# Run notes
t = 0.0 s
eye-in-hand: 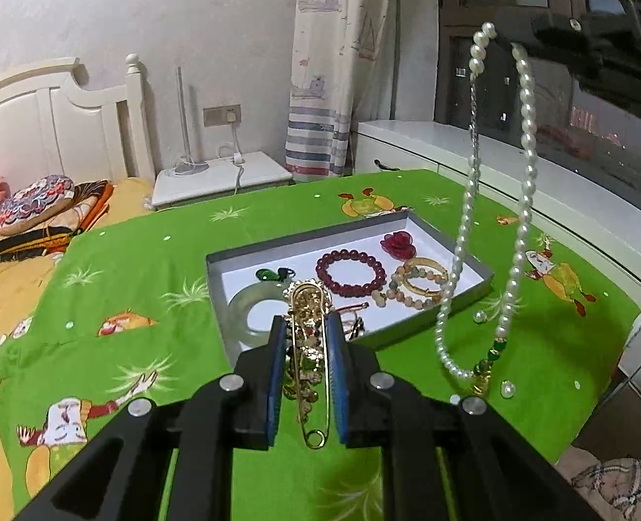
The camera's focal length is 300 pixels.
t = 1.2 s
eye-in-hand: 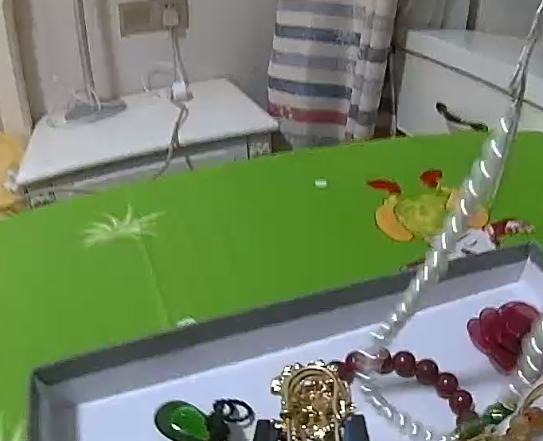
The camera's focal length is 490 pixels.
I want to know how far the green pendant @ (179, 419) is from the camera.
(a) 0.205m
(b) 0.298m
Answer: (a) 0.205m
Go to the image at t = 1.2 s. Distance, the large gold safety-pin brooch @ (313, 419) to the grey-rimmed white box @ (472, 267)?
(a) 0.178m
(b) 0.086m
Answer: (a) 0.178m
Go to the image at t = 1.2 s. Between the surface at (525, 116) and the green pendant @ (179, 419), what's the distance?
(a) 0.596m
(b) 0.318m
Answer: (a) 0.596m
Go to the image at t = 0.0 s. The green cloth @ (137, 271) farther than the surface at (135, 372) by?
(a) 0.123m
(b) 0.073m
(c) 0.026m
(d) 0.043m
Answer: (a) 0.123m
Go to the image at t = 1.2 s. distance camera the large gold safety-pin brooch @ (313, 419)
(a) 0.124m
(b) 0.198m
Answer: (a) 0.124m
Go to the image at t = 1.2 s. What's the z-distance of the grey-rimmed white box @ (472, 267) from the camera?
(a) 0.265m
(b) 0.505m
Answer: (a) 0.265m
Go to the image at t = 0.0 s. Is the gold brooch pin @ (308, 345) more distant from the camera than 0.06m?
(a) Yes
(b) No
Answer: (a) Yes
